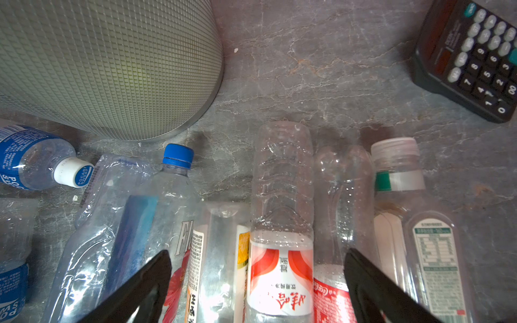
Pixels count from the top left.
[INFO] left-right and up-down from the gripper's centerline to the calculator at <465, 52>: right: 251 millimeters, up: 97 millimeters
[INFO] L/R of the white-capped bottle at <417, 234> w.r.t. gripper: right
[INFO] depth reading for the calculator at <465, 52>: 217 millimeters
